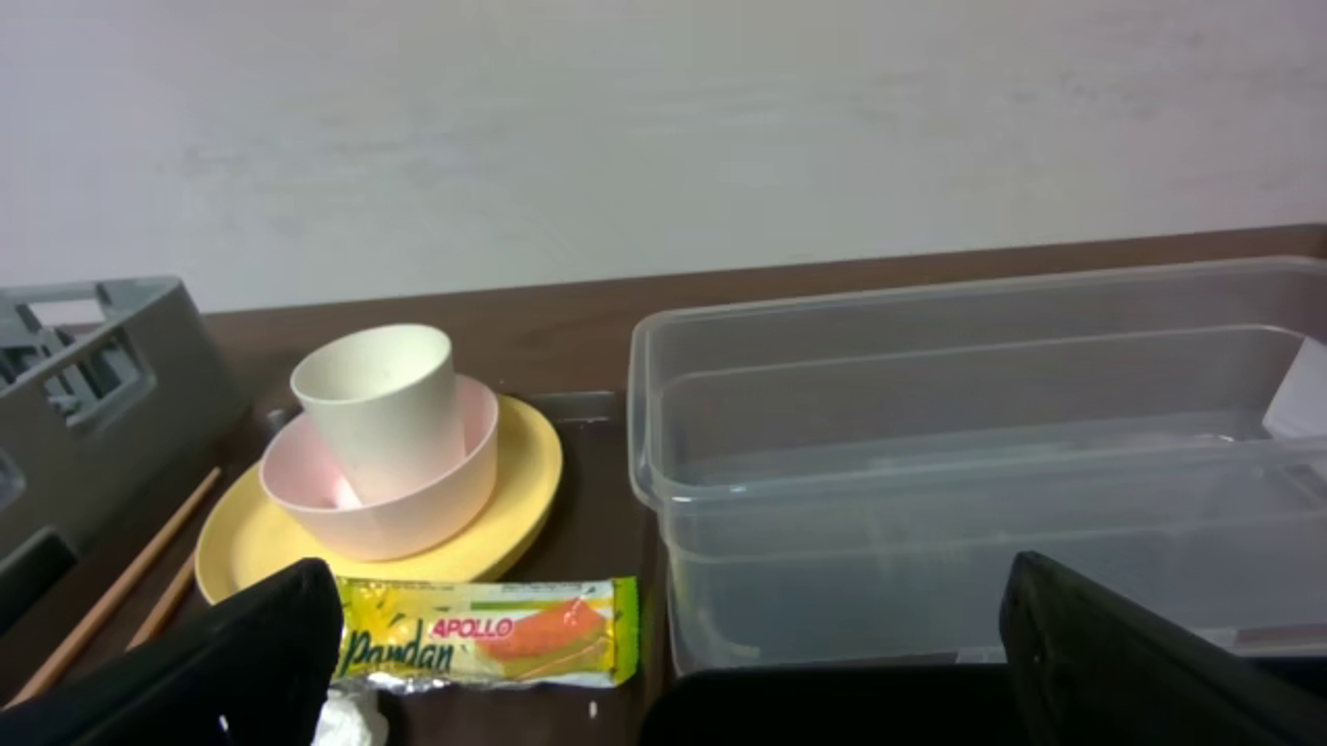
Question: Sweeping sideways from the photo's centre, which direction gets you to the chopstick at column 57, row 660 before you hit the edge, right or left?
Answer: Left.

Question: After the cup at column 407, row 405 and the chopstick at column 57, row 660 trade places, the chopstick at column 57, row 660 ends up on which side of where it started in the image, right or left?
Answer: Right.

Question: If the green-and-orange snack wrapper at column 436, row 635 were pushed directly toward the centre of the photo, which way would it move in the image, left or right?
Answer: Right.

